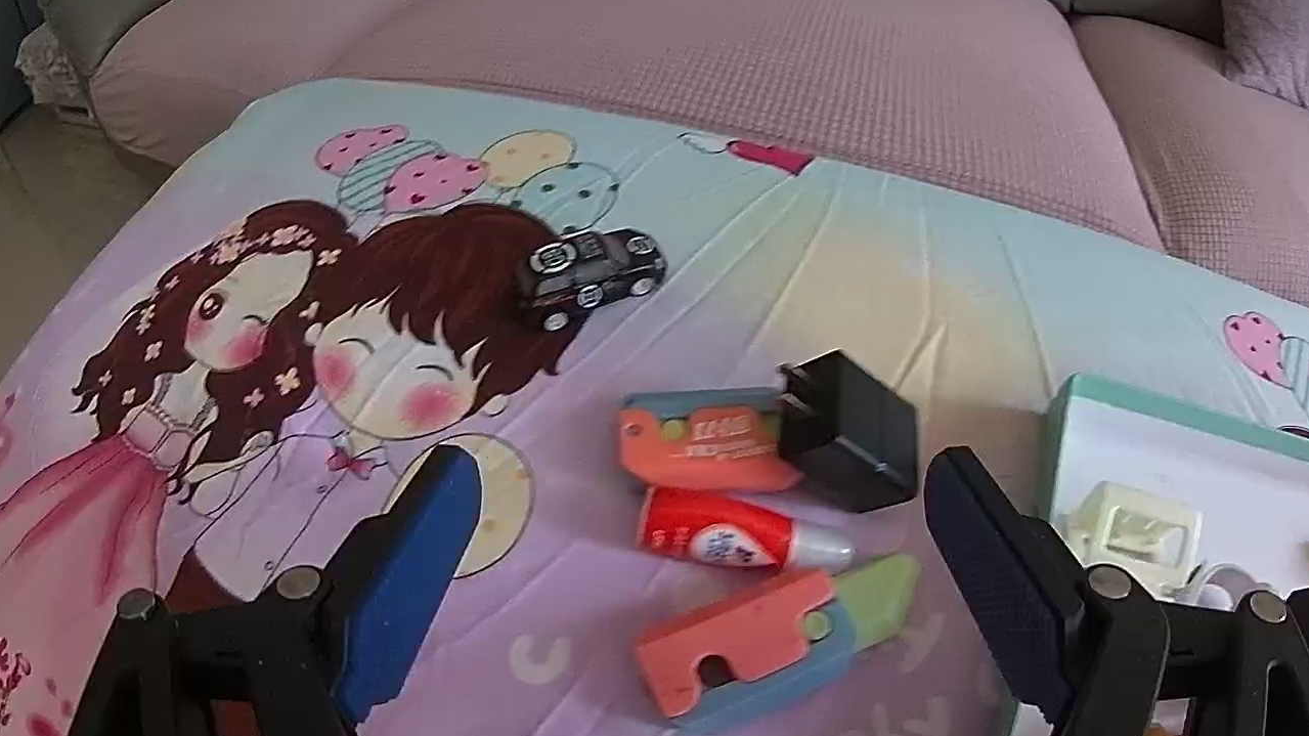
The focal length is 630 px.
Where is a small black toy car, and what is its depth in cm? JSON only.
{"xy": [584, 270], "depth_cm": 27.5}
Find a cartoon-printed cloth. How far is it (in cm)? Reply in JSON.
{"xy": [305, 316], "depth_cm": 27.7}
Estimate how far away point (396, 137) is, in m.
0.387
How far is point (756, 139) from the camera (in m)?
0.409
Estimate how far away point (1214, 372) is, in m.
0.255
